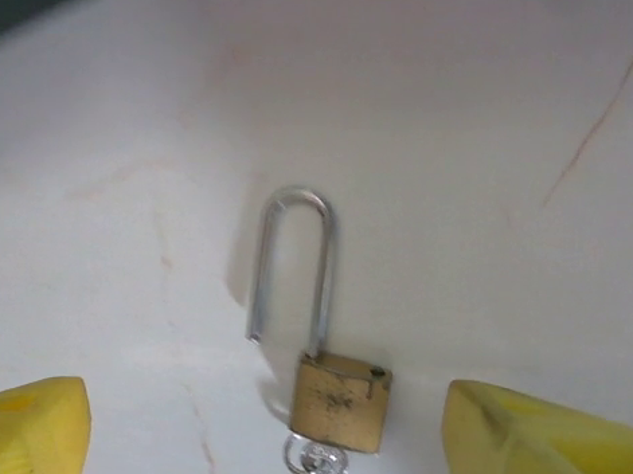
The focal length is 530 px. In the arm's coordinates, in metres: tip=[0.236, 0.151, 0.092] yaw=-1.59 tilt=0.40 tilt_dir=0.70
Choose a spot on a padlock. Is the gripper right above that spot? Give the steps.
Padlock: pixel (342, 402)
Spot straight below the gripper: (333, 279)
Offset right in the image ≈ 0.006 m
Offset up in the image ≈ -0.035 m
Image right, in the arm's axes = (cos(yaw), sin(yaw)) = (cos(-1.59), sin(-1.59)) = (-0.019, -1.000)
Image up, in the arm's axes = (-sin(yaw), cos(yaw)) = (1.000, -0.019)
Move = offset right × image right + offset up × image up = 0.006 × (-0.019, -1.000) + (-0.035) × (1.000, -0.019) = (-0.035, -0.005) m
Target = tip + move = (0.236, 0.151) + (-0.035, -0.005) = (0.201, 0.146) m
Distance to move = √((-0.035)² + (-0.005)²) = 0.035 m
Lined up (within 0.02 m)? 0.035 ≥ 0.02, so no
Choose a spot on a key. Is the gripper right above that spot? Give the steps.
Key: pixel (315, 458)
Spot straight below the gripper: (333, 279)
Offset right in the image ≈ -0.005 m
Offset up in the image ≈ -0.066 m
Image right, in the arm's axes = (cos(yaw), sin(yaw)) = (cos(-1.59), sin(-1.59)) = (-0.019, -1.000)
Image up, in the arm's axes = (-sin(yaw), cos(yaw)) = (1.000, -0.019)
Move = offset right × image right + offset up × image up = -0.005 × (-0.019, -1.000) + (-0.066) × (1.000, -0.019) = (-0.066, 0.006) m
Target = tip + move = (0.236, 0.151) + (-0.066, 0.006) = (0.170, 0.157) m
Distance to move = √((-0.066)² + 0.006²) = 0.066 m
Lined up (within 0.02 m)? 0.066 ≥ 0.02, so no
